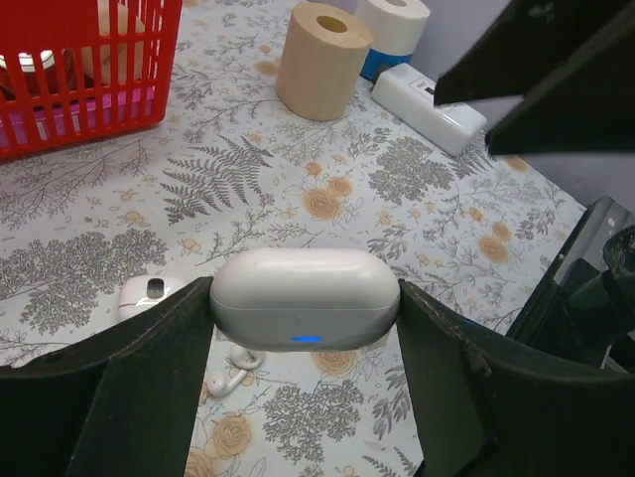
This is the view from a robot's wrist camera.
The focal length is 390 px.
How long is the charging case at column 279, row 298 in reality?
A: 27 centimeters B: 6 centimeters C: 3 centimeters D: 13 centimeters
B
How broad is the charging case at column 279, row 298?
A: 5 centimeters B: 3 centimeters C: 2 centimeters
B
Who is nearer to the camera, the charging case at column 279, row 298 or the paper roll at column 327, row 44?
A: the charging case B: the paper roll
A
